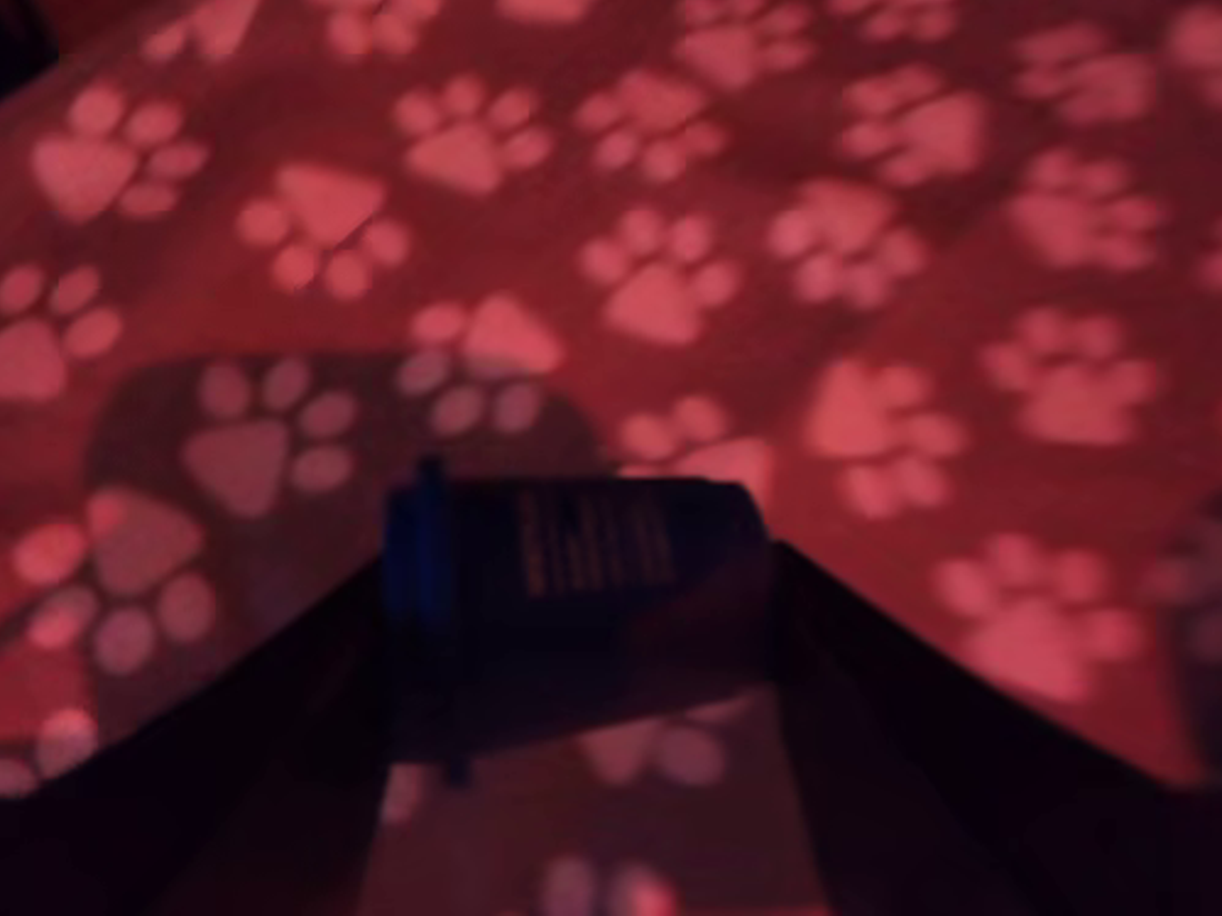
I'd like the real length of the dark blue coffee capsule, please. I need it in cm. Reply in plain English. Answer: Roughly 4.0 centimeters at its longest.
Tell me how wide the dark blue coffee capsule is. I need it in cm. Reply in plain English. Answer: 2.6 centimeters
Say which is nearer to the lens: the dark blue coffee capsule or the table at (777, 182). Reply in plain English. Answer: The dark blue coffee capsule sits closer.
